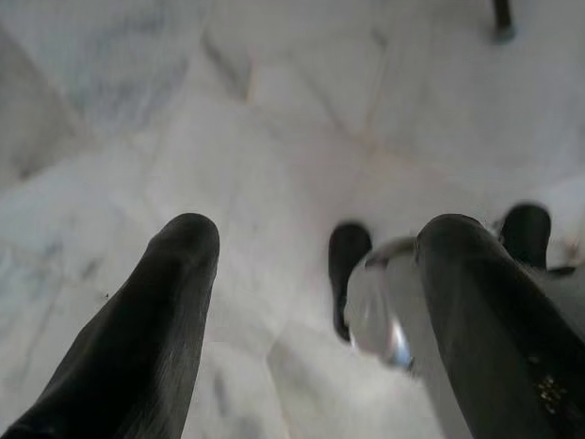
- In terms of distance to the camera, which is greater: pixel (500, 256) or pixel (492, 200)?
- pixel (492, 200)
- In terms of distance to the camera, which is greater: pixel (315, 411) or pixel (442, 331)?
- pixel (315, 411)
- Could you estimate how far pixel (145, 55) is from the camera?
- 58.8cm from the camera.
- For this image, determine the depth of pixel (402, 152).
- Around 59.2cm.
- What's the straight distance from pixel (492, 200) over to pixel (342, 203)?
- My estimate is 23.5cm.
- Pixel (342, 203) is how far from the camera?
- Roughly 60.5cm.
- Measure pixel (402, 152) to pixel (442, 331), straight line.
- Straight line: 53.8cm.
